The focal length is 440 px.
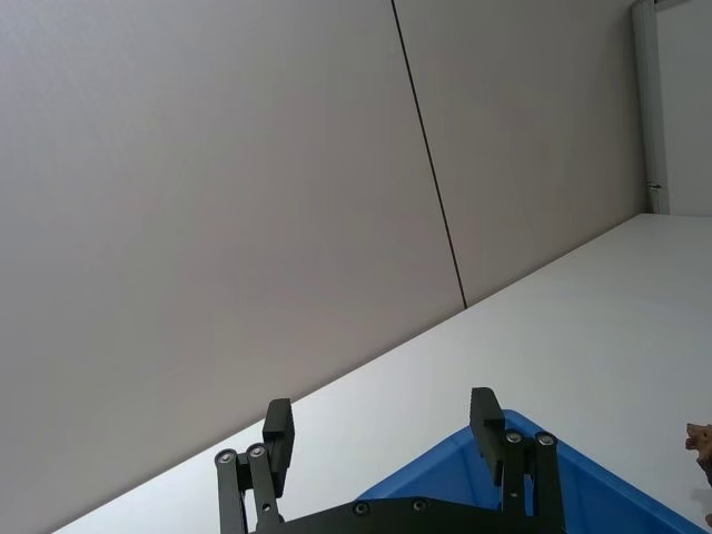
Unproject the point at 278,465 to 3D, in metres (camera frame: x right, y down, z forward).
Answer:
(-0.028, 0.072, 0.152)

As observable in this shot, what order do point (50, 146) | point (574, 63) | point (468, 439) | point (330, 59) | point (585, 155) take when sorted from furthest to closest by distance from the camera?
1. point (585, 155)
2. point (574, 63)
3. point (330, 59)
4. point (50, 146)
5. point (468, 439)

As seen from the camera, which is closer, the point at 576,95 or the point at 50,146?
the point at 50,146

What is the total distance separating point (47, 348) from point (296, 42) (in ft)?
1.385

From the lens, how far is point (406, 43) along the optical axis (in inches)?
22.22

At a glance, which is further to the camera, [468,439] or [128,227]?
[128,227]

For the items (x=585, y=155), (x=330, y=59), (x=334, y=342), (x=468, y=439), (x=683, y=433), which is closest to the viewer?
(x=468, y=439)

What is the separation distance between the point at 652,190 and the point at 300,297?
0.667 meters

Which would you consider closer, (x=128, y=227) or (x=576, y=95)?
(x=128, y=227)

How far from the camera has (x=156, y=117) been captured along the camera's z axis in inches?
17.78

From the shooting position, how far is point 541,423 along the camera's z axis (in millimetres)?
412

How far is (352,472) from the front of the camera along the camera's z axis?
1.382 feet

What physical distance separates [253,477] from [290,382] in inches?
16.92

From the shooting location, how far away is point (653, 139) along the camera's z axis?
749 millimetres

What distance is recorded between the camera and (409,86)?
577mm

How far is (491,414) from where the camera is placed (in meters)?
0.164

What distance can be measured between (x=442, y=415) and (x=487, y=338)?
154 mm

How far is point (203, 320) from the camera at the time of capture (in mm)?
502

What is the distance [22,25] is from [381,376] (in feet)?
1.710

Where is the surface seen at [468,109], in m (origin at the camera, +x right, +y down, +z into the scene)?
(0.158, -0.215, 0.622)

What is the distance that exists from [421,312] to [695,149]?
0.518 m

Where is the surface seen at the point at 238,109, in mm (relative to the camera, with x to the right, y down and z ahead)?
(-133, -168, 487)

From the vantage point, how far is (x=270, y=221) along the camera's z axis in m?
0.521
